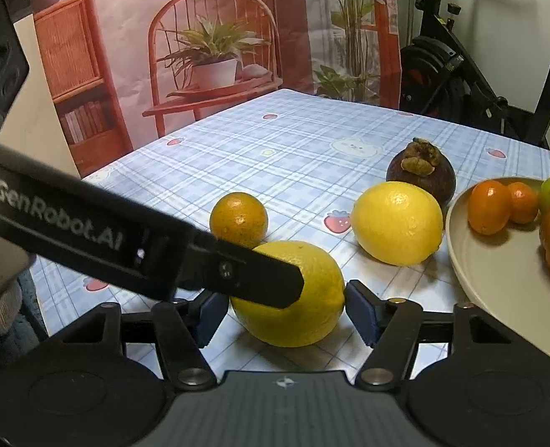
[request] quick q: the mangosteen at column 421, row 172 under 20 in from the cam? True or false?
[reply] True
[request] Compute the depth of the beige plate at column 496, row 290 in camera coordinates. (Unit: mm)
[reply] 166 mm
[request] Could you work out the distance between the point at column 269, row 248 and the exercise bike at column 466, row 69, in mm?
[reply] 1165 mm
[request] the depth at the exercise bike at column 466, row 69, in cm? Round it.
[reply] 88 cm
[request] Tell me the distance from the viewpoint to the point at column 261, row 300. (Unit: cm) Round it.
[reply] 12 cm
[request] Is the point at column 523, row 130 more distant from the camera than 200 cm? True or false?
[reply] False
